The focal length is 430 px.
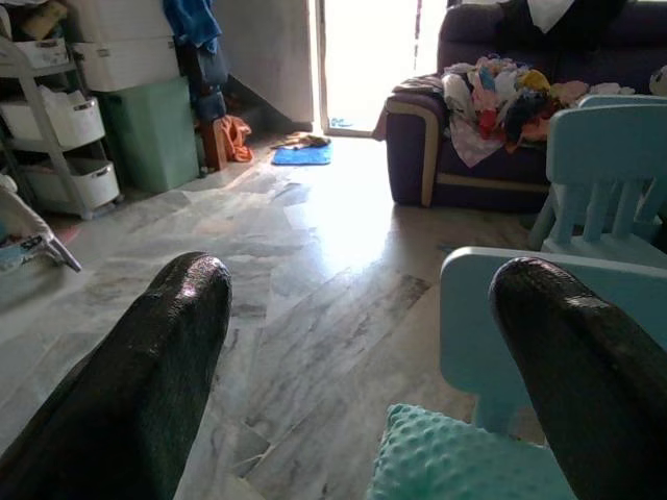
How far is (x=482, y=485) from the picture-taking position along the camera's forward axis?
0.433 m

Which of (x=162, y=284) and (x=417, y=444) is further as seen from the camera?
(x=417, y=444)

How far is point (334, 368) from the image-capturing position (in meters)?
1.196

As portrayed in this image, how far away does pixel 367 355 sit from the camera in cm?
123.2

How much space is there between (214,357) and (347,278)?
1.477m

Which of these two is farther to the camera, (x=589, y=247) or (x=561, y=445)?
(x=589, y=247)

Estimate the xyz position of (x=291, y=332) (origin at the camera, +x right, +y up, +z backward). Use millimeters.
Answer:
(-140, -266, -1322)

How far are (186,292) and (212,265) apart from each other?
1.8 centimetres

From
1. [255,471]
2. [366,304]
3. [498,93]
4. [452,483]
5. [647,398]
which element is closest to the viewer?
[647,398]

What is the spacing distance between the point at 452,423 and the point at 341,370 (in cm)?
69.7

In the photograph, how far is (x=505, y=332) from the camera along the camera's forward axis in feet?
0.335

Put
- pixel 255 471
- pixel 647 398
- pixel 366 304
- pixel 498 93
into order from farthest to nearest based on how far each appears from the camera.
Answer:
pixel 498 93, pixel 366 304, pixel 255 471, pixel 647 398

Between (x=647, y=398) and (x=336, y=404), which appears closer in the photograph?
(x=647, y=398)

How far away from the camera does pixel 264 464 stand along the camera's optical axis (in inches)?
37.76

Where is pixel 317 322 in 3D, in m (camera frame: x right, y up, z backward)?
(-0.061, -0.240, -1.362)

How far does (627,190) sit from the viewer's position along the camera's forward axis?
116.8 cm

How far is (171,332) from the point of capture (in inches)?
2.79

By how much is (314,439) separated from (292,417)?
0.085 meters

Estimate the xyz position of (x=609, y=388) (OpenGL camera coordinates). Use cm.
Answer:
(4.3, -2.2, -6.6)

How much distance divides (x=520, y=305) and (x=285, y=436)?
3.396 ft

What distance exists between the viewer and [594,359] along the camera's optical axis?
6.9 cm

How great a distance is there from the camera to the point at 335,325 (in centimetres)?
134.6

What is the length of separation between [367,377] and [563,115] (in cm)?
83.3
